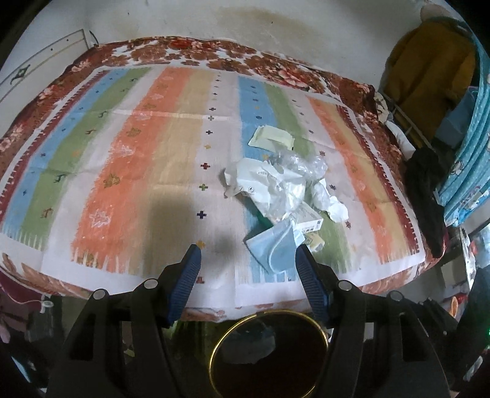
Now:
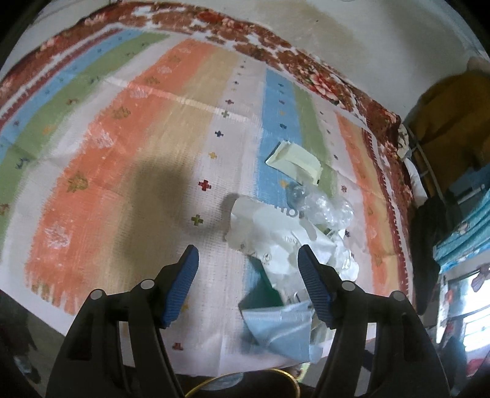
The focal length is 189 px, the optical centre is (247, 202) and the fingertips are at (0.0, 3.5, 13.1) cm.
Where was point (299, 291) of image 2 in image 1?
[284, 214]
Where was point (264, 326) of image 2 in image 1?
[263, 246]
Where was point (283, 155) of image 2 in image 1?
[260, 135]
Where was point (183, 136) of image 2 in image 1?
[184, 138]
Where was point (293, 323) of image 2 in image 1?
[282, 231]
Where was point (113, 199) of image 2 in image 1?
[141, 185]
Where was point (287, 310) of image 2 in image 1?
[276, 225]
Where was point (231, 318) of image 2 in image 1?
[239, 251]
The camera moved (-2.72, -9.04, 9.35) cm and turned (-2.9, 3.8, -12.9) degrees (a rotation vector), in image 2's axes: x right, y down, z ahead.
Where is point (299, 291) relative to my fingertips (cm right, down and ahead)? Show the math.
In image 1: (284, 214)
Lens distortion: too large to triangulate
Depth ≈ 19.7 cm
Right of the camera ≈ 6.1 cm
Down from the camera ≈ 10.4 cm
From the fingertips = (right, down, depth) - fingertips = (6.1, 10.4, 19.7) - (0.0, 3.5, 13.1) = (6.1, 6.9, 6.6) cm
Between the fingers? no
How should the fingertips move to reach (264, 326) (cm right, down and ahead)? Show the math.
In image 1: (263, 246)
Lens distortion: too large to triangulate
Depth ≈ 18.7 cm
Right of the camera ≈ 1.9 cm
Down from the camera ≈ 14.6 cm
From the fingertips = (right, down, depth) - fingertips = (1.9, 14.6, 18.7) - (0.0, 3.5, 13.1) = (1.9, 11.1, 5.6) cm
Between the fingers? no
